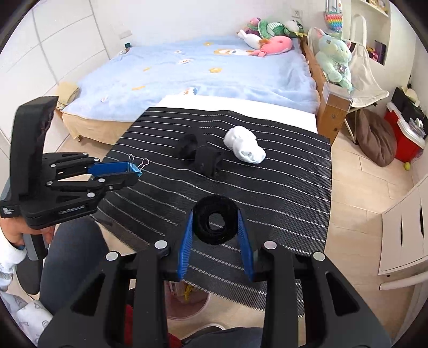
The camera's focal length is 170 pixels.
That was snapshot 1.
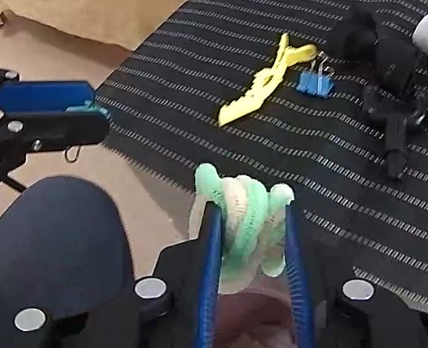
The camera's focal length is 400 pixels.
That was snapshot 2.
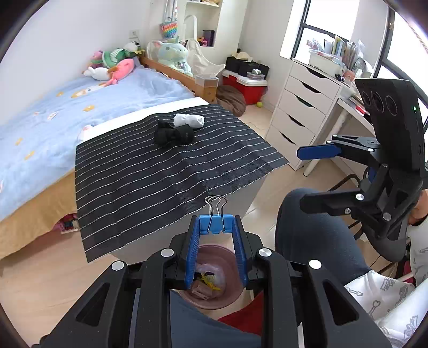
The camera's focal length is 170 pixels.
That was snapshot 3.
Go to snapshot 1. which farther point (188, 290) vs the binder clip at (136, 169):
Point (188, 290).
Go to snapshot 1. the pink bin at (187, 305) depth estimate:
455 mm.
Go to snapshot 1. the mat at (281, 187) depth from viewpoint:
214 mm.
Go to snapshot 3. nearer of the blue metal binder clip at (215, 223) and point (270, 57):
The blue metal binder clip at (215, 223).
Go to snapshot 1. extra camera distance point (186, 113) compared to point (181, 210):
133 mm.
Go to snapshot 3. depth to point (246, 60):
1380 mm.
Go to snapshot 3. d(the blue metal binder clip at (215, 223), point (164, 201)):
148 mm.
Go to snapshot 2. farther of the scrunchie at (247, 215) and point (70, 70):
Point (70, 70).
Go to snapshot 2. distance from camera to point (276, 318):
608 mm.
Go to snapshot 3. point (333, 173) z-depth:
1162 mm.
